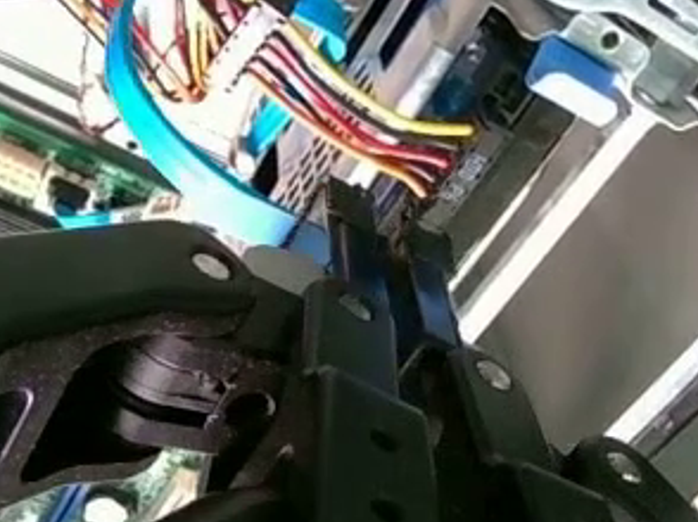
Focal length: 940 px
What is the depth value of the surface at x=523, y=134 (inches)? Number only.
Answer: 7.3
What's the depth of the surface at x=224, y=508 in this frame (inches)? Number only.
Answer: 3.3
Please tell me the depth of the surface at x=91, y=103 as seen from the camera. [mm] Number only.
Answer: 317
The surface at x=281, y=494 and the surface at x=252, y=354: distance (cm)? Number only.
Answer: 2.9
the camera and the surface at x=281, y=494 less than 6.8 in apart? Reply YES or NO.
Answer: YES.
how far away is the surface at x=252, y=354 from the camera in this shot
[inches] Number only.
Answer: 4.5
